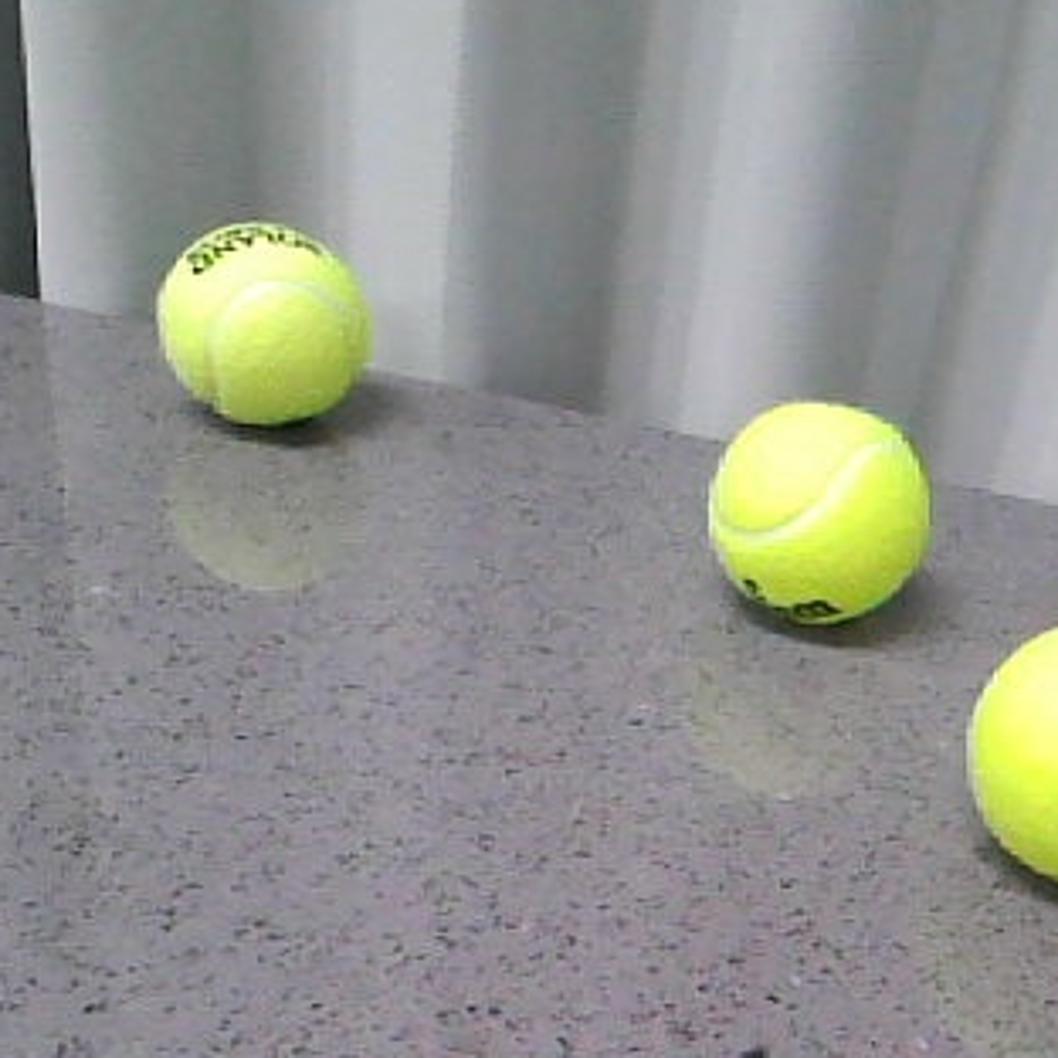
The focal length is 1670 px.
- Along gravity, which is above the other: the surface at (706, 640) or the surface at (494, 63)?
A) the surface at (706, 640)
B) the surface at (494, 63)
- B) the surface at (494, 63)
